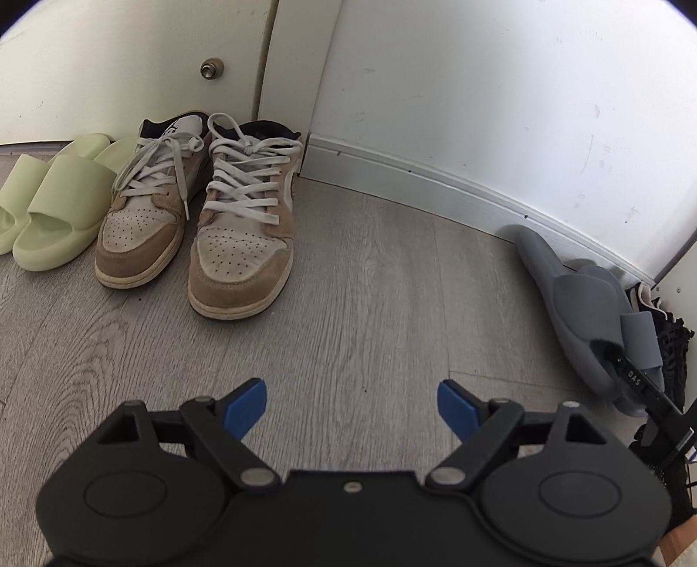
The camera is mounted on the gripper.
Which is the more faraway one, the surface at (322, 81) or the white baseboard at (414, 174)?
The white baseboard at (414, 174).
Estimate depth: the knob. No need to be exact. Spell it out.
Twenty-nine centimetres.
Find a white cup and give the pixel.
Not visible.
Pick the nearer of the surface at (481, 536) and the surface at (603, 186).
The surface at (481, 536).
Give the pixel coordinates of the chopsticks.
No chopsticks visible.
Which one is deeper in the image, the surface at (380, 219) or the surface at (187, 201)?
The surface at (380, 219).
